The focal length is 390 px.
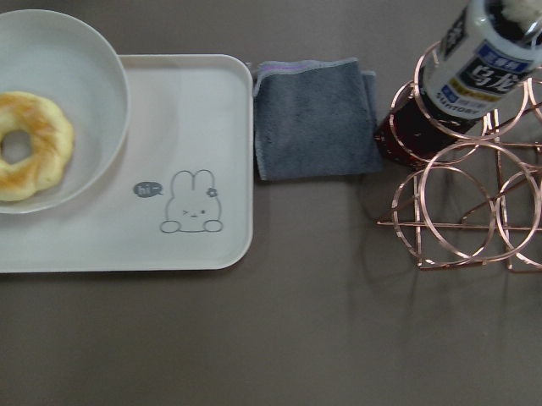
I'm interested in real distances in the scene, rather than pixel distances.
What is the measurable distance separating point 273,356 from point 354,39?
326 mm

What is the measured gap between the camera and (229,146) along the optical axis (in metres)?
0.38

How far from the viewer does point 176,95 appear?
390 millimetres

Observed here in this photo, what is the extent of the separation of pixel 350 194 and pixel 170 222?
6.81 inches

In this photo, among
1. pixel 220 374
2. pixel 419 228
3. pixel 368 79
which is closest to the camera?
pixel 220 374

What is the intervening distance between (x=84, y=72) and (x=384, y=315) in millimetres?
373

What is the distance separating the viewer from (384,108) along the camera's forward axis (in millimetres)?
397

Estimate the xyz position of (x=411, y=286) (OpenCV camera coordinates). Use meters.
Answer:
(0.129, 0.079, 0.363)

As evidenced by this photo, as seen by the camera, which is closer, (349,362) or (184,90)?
(349,362)

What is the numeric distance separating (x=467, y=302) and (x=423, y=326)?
0.05m

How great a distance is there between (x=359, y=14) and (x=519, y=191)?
0.24 metres

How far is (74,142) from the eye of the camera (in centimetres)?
37.8

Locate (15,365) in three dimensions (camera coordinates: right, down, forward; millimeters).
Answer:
(-224, 144, 340)

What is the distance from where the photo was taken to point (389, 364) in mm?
349

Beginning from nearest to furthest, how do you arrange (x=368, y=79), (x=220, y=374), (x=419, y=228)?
1. (x=220, y=374)
2. (x=419, y=228)
3. (x=368, y=79)

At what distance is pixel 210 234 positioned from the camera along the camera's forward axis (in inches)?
14.35

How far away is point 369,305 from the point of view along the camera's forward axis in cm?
35.9

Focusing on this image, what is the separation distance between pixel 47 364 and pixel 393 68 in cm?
43.2

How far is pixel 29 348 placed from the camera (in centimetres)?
34.3

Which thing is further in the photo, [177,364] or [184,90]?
[184,90]

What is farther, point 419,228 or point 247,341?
point 419,228

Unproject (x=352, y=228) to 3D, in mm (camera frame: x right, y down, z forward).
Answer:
(77, 26, 373)

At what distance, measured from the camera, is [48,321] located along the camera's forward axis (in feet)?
1.14
